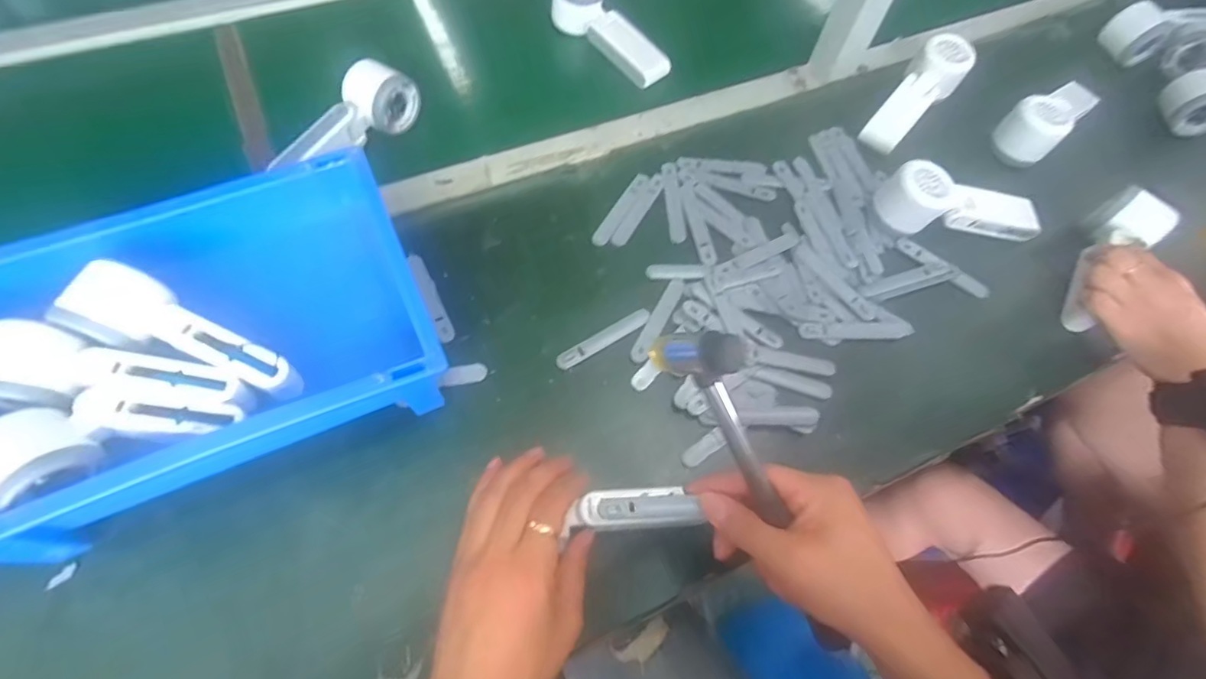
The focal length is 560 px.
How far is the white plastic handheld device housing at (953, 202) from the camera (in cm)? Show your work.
Opposite edges: (871, 201), (1036, 210)
Actual size: about 15.9 cm
Size in the image = sqrt((1036 - 871)^2 + (210 - 201)^2) = 165 px
Distance from the camera = focal length * actual size / size in the image = 560 * 15.9 / 165 = 54.0 cm
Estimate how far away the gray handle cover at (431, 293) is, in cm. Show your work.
Opposite edges: (413, 254), (450, 341)
Actual size: about 8.4 cm
Size in the image = sqrt((450 - 413)^2 + (341 - 254)^2) = 95 px
Distance from the camera = focal length * actual size / size in the image = 560 * 8.4 / 95 = 49.5 cm
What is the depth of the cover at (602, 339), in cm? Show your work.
Opposite edges: (557, 365), (650, 313)
Actual size: about 9.4 cm
Size in the image = sqrt((650 - 557)^2 + (365 - 313)^2) = 107 px
Distance from the camera = focal length * actual size / size in the image = 560 * 9.4 / 107 = 49.2 cm
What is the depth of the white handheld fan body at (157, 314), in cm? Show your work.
Opposite edges: (66, 284), (303, 380)
Actual size: about 18.0 cm
Size in the image = sqrt((303 - 66)^2 + (380 - 284)^2) = 256 px
Distance from the camera = focal length * actual size / size in the image = 560 * 18.0 / 256 = 39.4 cm
